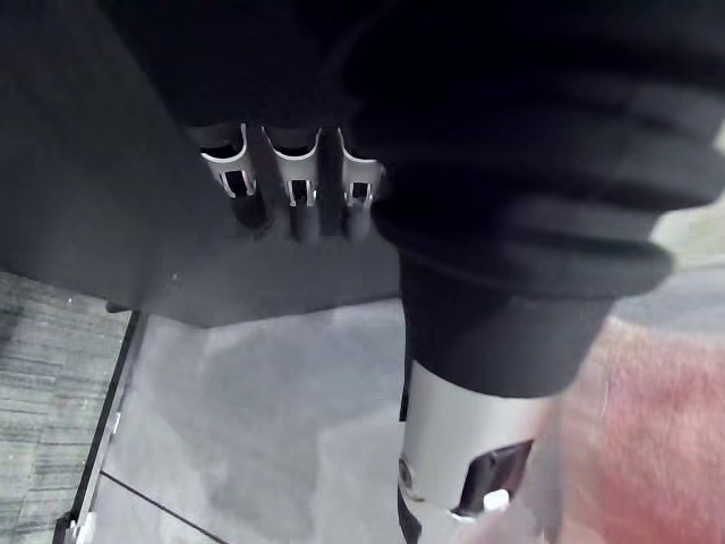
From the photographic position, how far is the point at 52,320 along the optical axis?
1.814ft

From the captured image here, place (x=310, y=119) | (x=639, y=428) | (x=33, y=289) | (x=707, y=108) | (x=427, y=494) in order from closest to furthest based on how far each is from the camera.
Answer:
(x=707, y=108), (x=310, y=119), (x=427, y=494), (x=639, y=428), (x=33, y=289)

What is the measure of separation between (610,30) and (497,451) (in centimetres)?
7.6

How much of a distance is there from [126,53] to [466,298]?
121 millimetres

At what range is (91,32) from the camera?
96mm

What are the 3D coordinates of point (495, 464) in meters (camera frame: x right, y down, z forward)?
(0.029, 0.041, 0.079)

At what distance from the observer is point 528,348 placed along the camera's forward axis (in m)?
0.061

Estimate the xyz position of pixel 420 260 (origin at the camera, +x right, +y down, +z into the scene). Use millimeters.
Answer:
(9, -4, 61)

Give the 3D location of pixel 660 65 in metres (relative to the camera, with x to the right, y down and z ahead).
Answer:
(0.031, -0.024, 0.037)

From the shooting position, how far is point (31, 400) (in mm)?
524

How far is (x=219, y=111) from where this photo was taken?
65mm

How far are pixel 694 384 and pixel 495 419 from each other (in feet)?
0.499

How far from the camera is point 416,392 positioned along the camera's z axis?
8.3 cm

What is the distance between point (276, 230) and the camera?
206 millimetres

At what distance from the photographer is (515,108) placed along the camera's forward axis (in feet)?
0.133

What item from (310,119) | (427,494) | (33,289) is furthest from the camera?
(33,289)

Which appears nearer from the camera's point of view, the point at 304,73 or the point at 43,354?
the point at 304,73

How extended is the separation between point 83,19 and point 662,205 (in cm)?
14.0

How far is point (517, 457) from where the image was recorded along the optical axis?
8.1 centimetres

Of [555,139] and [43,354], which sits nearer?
[555,139]

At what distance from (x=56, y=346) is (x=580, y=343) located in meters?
0.737

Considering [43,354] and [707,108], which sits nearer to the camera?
[707,108]

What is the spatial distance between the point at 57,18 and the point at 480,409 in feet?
0.485
